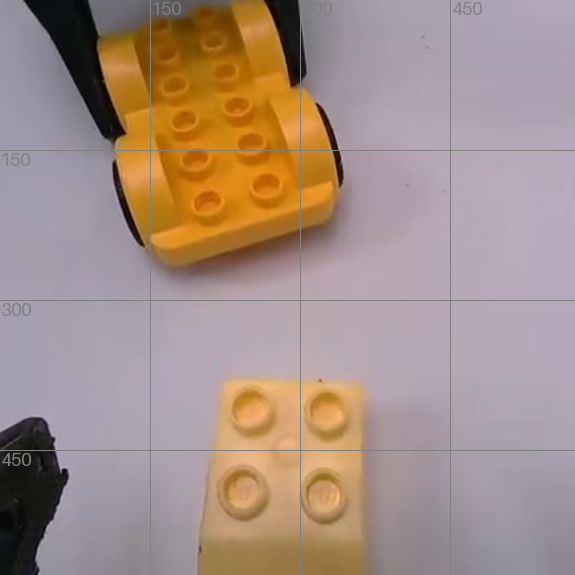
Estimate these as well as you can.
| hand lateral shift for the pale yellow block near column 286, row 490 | Left: 0.8 cm |
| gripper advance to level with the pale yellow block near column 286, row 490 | 0.6 cm |
